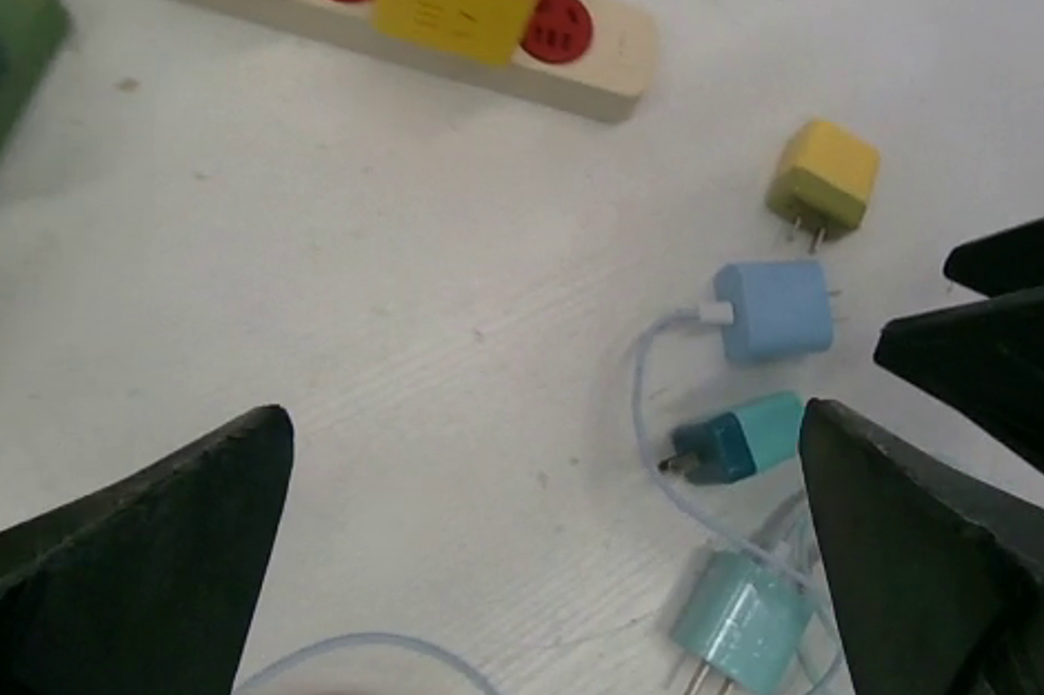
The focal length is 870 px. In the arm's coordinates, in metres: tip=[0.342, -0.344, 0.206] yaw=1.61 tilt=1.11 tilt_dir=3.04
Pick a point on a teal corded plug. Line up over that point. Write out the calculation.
Teal corded plug: pixel (743, 625)
Going straight down, the gripper lands at: (425, 456)
Error right in the image ~ 0.123 m
Error up in the image ~ -0.064 m
Image right, in the arm's axes = (cos(yaw), sin(yaw)) = (cos(1.61), sin(1.61)) = (-0.039, 0.999)
Image up, in the arm's axes = (-sin(yaw), cos(yaw)) = (-0.999, -0.039)
Move = error right * image right + error up * image up = 0.123 * (-0.039, 0.999) + (-0.064) * (-0.999, -0.039) = (0.059, 0.125) m
New position = tip + move = (0.342, -0.344) + (0.059, 0.125) = (0.401, -0.219) m
Length of the move = sqrt(0.059**2 + 0.125**2) = 0.138 m
Lined up to begin with (within 0.02 m)? 0.138 >= 0.02, so no
